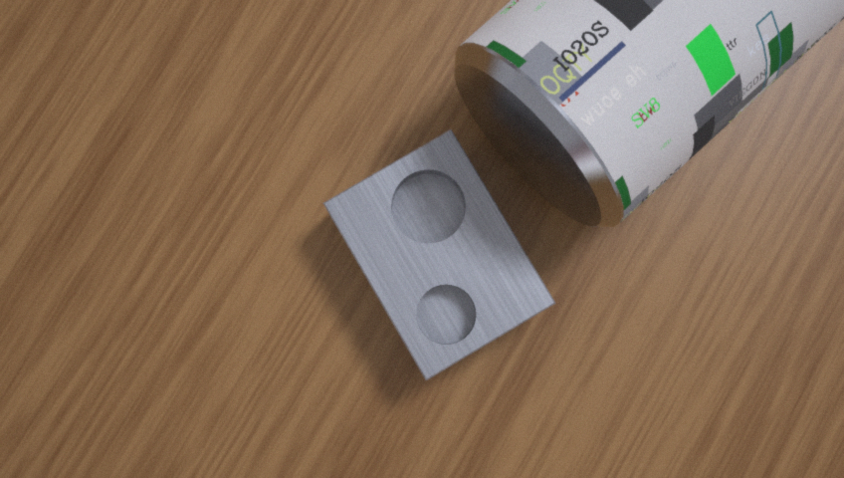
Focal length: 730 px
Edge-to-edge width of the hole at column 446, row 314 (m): 0.019 metres
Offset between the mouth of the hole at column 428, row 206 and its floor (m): 0.008 metres
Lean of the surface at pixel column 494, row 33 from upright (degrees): 38 deg
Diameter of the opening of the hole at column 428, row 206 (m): 0.025 metres
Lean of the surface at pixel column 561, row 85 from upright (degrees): 87 deg
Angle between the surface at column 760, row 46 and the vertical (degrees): 48 deg
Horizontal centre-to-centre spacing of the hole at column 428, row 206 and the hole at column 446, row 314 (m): 0.036 metres
